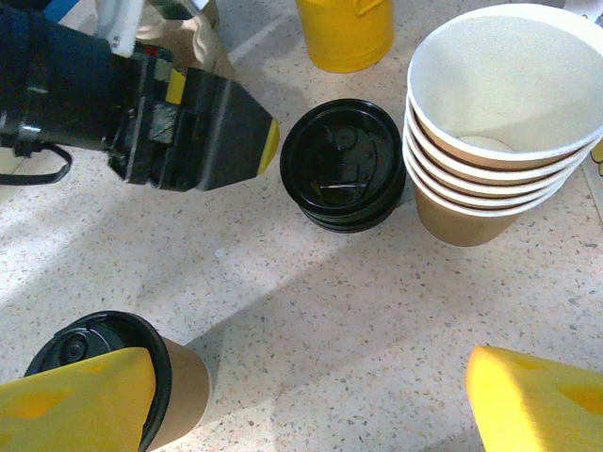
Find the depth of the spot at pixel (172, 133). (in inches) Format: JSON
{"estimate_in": 7.0}

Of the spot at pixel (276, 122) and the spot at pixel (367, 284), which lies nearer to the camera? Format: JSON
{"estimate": "spot at pixel (276, 122)"}

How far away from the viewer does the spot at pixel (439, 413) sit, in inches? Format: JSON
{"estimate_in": 9.4}

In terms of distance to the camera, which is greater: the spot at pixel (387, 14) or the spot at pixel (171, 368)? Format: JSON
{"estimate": "spot at pixel (387, 14)"}

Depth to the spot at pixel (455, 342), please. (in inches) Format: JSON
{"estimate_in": 10.0}

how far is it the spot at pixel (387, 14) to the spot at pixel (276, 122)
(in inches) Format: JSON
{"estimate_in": 7.8}

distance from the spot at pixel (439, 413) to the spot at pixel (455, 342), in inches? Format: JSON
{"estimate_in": 1.9}

